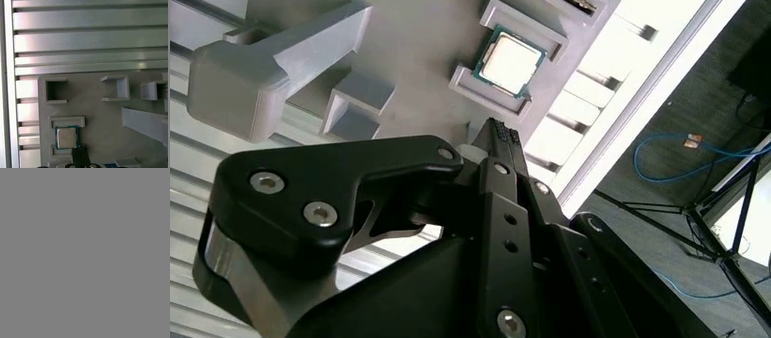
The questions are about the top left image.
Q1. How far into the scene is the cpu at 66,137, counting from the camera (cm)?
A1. 26.1 centimeters

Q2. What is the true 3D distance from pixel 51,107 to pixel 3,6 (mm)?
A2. 200 millimeters

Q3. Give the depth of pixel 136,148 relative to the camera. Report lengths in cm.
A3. 29.0 centimeters

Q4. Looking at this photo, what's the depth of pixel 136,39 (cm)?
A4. 31.0 centimeters

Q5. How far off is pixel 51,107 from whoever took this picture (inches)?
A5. 10.8 inches

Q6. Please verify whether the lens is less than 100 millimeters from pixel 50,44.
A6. no

